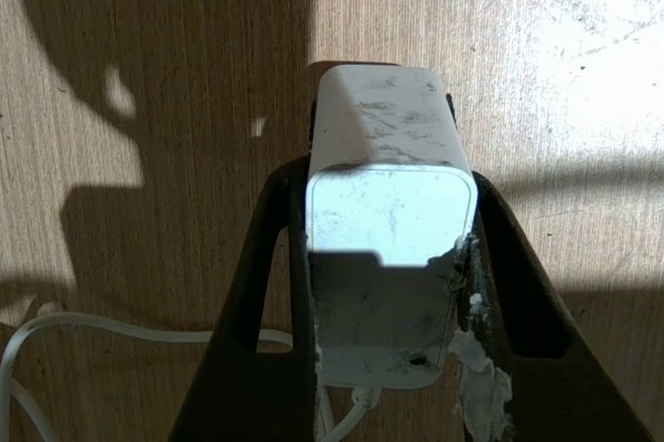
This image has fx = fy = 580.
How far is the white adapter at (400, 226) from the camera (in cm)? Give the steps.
True size ≈ 2.9 cm
Edges: (305, 223), (470, 229)
Size in the image = √((470 − 305)² + (229 − 223)²) = 165 px
Distance from the camera = focal length × true size ÷ size in the image = 580 × 2.9 ÷ 165 = 10.2 cm
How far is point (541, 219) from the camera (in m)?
0.169
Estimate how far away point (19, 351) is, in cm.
19.3
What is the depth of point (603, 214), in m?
0.169
